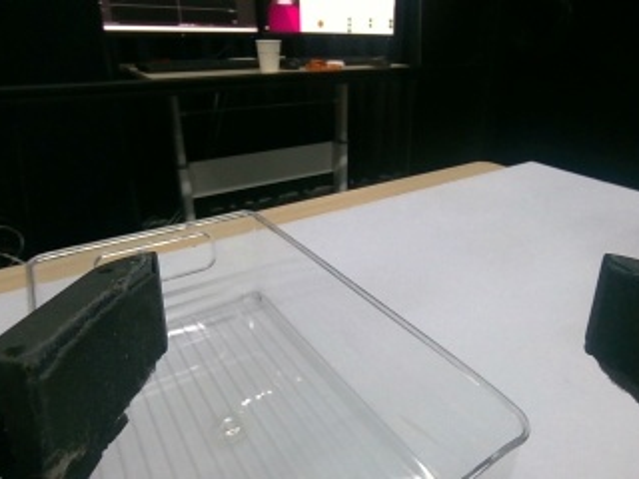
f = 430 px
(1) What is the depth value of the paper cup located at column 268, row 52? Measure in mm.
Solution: Approx. 1477 mm.
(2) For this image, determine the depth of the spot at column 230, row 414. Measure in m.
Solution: Approx. 0.263 m.
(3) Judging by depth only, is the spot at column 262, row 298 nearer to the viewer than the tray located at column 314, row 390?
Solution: No.
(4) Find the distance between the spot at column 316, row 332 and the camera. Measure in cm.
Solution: Approx. 32.6 cm.
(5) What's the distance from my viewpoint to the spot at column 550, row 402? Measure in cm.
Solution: Approx. 26.9 cm.
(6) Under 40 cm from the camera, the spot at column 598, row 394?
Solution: Yes.
